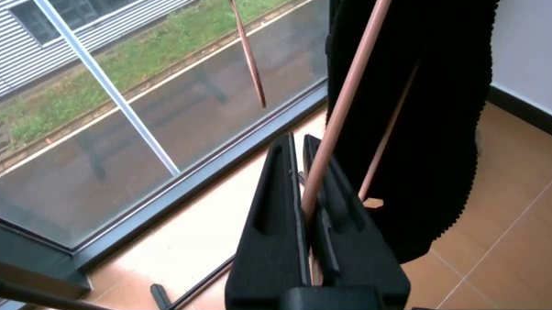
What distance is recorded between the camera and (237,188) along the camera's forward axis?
54.58 inches

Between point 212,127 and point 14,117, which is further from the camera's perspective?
point 212,127

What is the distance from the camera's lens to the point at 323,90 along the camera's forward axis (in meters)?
1.59

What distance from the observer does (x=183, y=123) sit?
1197 millimetres

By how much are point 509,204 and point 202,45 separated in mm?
1330

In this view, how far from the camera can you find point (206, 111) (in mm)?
1231

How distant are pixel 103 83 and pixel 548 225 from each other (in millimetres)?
1634

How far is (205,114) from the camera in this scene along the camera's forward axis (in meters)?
1.24

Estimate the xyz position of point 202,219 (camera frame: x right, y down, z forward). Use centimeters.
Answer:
(-32.5, 28.5, 131.7)

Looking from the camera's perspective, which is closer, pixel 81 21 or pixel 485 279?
pixel 81 21

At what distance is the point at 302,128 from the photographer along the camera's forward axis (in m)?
1.54

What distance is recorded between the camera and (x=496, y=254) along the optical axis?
3.556 ft

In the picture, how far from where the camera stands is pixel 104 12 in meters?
0.77

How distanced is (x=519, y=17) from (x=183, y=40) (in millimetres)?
1258

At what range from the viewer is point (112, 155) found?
107.3 cm

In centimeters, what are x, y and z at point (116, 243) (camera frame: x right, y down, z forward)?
(-67.1, 37.4, 125.4)

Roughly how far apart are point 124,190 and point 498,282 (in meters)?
1.44

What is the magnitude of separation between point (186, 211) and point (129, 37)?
2.547 feet

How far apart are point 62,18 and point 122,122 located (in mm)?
365

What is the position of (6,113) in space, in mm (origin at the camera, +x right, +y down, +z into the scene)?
(-698, -109, 775)

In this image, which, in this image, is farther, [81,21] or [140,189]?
[140,189]
